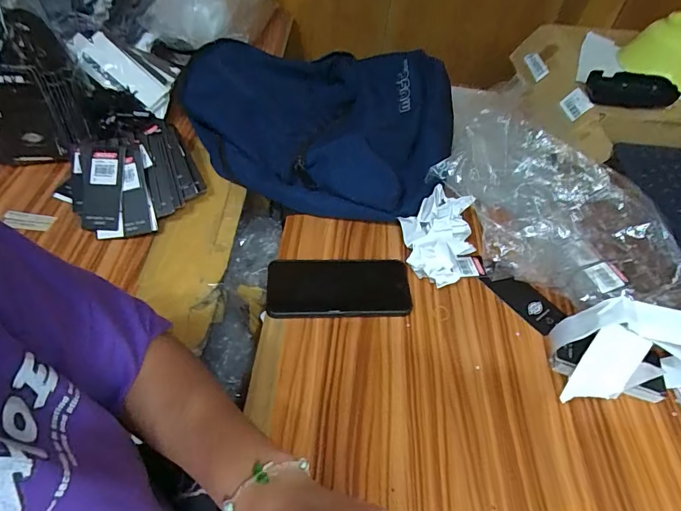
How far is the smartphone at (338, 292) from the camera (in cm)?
49.8
